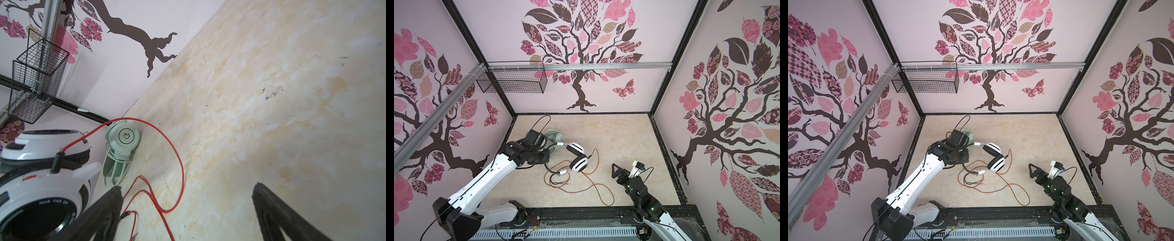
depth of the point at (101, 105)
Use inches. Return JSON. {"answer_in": 33.0}
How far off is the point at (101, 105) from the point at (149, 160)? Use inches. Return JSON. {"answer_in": 25.1}
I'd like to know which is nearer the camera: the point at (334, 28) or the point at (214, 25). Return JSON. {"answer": "point at (334, 28)"}
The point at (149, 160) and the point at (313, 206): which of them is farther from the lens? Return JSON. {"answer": "point at (149, 160)"}
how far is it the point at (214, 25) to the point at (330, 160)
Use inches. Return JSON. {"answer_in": 17.4}
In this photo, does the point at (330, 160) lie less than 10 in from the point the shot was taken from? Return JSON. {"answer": true}
